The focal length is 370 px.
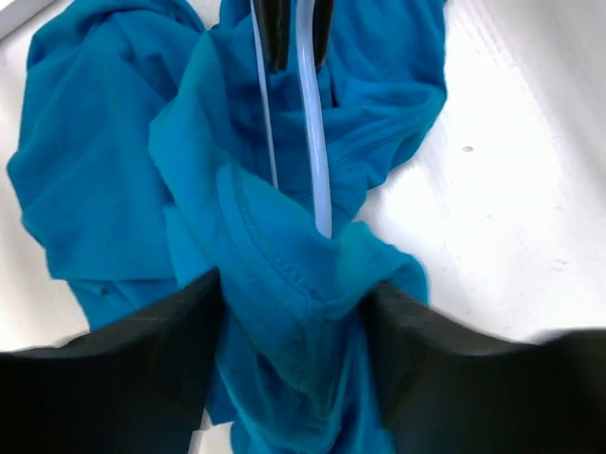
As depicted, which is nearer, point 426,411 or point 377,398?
point 426,411

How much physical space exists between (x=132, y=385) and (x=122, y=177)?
0.176m

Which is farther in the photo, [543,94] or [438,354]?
[543,94]

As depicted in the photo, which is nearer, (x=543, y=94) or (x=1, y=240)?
(x=543, y=94)

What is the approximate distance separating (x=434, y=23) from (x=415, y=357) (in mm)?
209

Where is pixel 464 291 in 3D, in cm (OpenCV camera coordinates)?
(9.7, 3.7, 22.6)

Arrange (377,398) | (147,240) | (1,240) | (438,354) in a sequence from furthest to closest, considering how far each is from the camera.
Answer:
(1,240), (147,240), (377,398), (438,354)

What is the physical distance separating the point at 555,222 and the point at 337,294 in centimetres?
17.2

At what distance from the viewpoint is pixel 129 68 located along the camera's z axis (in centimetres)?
22.3

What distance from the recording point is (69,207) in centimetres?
23.4

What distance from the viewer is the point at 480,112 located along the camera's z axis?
22.4 cm

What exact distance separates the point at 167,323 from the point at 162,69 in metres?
0.193

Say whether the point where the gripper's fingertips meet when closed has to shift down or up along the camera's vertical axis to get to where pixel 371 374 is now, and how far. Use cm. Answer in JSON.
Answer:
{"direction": "down", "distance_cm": 3.1}

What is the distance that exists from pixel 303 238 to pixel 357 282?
2.2 centimetres

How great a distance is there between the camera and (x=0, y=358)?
0.042 m

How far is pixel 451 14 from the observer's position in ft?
0.743

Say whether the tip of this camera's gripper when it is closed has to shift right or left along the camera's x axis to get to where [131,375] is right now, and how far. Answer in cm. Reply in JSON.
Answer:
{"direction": "left", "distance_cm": 2.7}

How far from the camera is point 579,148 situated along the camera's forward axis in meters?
0.213

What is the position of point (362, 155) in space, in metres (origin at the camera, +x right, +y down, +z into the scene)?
(0.032, -0.043, 0.208)

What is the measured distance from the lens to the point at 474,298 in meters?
0.225

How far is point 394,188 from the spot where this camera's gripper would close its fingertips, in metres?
0.114

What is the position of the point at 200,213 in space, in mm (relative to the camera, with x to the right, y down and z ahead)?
(-34, -6, 118)

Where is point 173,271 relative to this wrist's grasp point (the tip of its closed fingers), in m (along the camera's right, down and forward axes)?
(-0.067, 0.006, 0.056)

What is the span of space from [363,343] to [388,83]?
15.2 cm

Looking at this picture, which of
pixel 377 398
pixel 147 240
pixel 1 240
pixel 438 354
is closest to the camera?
pixel 438 354

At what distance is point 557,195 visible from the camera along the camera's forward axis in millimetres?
215

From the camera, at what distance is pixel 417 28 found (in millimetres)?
212
